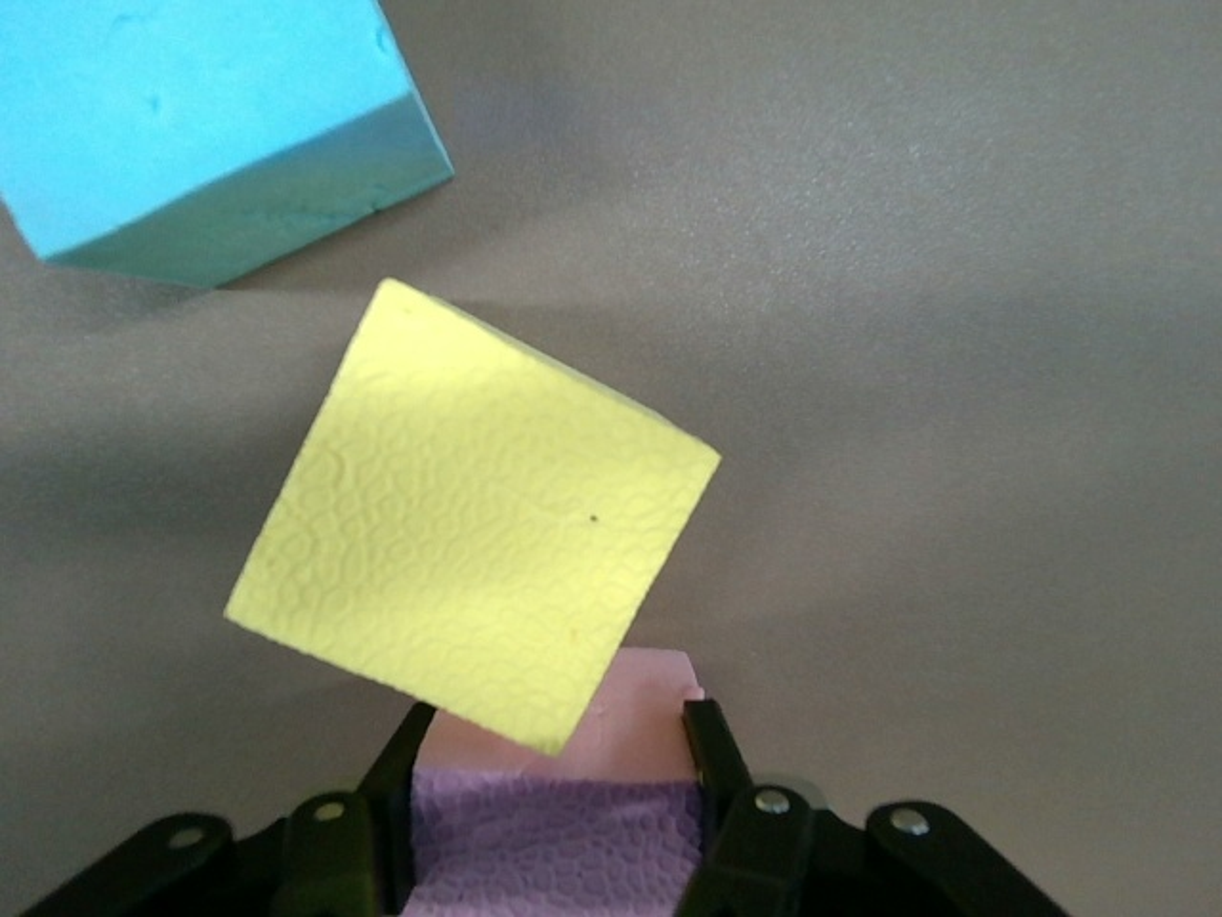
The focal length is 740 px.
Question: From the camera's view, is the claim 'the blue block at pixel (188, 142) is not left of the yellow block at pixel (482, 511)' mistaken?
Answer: yes

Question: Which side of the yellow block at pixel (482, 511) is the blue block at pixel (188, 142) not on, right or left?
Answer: right

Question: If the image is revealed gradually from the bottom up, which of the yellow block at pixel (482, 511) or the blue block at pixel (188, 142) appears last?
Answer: the blue block

